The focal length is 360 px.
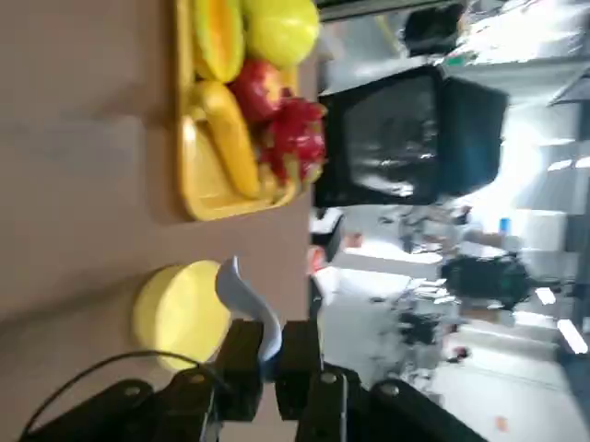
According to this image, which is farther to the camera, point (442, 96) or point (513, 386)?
point (513, 386)

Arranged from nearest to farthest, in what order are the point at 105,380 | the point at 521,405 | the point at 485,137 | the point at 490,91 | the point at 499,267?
the point at 105,380
the point at 490,91
the point at 485,137
the point at 499,267
the point at 521,405

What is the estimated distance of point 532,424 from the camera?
520.1 centimetres

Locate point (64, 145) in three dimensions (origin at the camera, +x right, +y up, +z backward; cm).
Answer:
(-19.4, 6.6, -29.4)

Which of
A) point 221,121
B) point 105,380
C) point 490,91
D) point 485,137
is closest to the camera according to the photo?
point 105,380

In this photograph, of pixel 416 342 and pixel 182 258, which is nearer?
pixel 182 258

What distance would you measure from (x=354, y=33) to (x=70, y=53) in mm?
3224

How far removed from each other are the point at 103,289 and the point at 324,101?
1.069m

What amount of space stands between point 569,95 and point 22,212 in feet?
23.203

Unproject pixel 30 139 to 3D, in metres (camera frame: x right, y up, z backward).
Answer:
(-0.205, 0.066, -0.271)

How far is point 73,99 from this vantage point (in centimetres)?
29.7

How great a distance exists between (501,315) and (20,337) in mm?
2285

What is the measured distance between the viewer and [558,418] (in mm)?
5203

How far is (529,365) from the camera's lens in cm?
578.0

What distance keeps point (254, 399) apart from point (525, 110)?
7.006 meters

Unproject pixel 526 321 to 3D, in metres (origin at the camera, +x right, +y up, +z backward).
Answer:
(3.911, -1.660, -6.037)

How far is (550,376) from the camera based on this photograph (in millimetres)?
5612

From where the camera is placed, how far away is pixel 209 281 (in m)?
0.425

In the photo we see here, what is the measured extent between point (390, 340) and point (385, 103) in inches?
211.37

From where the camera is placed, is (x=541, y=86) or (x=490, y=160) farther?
(x=541, y=86)

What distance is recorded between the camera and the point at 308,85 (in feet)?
2.278

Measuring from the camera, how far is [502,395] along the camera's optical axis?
5.523m

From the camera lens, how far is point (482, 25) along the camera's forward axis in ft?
17.704
